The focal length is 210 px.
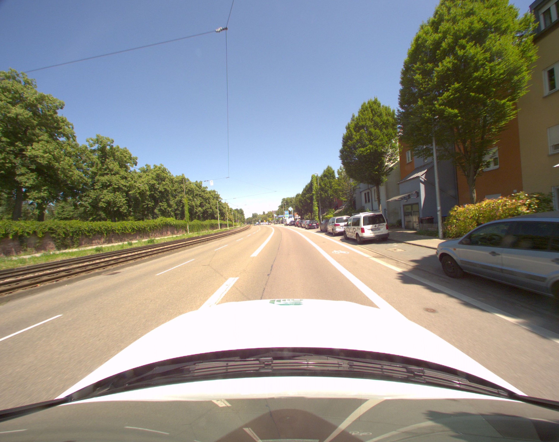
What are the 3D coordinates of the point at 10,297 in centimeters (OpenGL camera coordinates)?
(-792, -223, -606)

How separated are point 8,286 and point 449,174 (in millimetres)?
23840

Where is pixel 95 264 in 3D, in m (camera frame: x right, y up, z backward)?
(-10.76, -2.52, -11.98)

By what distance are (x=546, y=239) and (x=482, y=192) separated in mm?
13070

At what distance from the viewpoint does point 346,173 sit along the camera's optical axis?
71.3 feet

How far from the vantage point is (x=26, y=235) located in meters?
17.3

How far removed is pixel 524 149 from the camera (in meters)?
10.7

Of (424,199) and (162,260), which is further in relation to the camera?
(424,199)

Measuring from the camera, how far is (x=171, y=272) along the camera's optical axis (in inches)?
299

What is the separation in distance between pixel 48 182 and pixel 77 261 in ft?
53.9

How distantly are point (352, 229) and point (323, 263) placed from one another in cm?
704

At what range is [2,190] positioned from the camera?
19033 millimetres

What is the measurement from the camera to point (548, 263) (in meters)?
3.27

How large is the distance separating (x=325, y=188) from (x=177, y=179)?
1543 inches

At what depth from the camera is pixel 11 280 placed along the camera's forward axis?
874cm

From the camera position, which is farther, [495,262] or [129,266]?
[129,266]

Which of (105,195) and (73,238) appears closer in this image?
(73,238)

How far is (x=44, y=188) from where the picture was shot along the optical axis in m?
22.4

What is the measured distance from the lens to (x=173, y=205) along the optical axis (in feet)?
148

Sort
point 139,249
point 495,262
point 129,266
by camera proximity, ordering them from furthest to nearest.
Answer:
point 139,249, point 129,266, point 495,262

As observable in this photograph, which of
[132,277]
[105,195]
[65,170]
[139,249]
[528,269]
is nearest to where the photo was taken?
[528,269]

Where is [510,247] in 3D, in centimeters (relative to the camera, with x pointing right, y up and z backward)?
(421, -50, -388)

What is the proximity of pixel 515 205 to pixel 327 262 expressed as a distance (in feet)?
23.3
